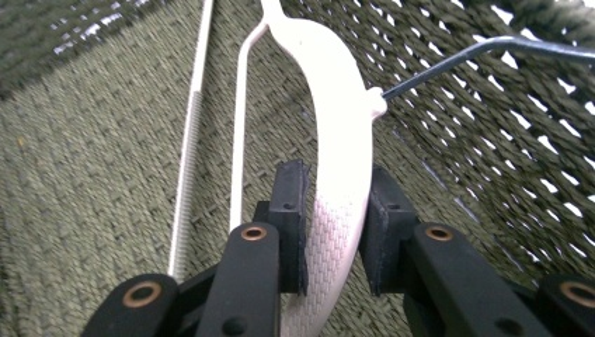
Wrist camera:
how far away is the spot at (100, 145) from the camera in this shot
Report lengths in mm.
Around 212 millimetres.

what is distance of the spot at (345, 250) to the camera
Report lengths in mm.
Its depth is about 80 millimetres.

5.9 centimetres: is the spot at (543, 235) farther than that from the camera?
yep

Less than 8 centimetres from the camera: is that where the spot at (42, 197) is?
nope

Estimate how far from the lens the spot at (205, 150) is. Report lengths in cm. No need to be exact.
That's 20 centimetres.

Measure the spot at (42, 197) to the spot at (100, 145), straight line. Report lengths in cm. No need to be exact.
About 5 centimetres, straight-line.

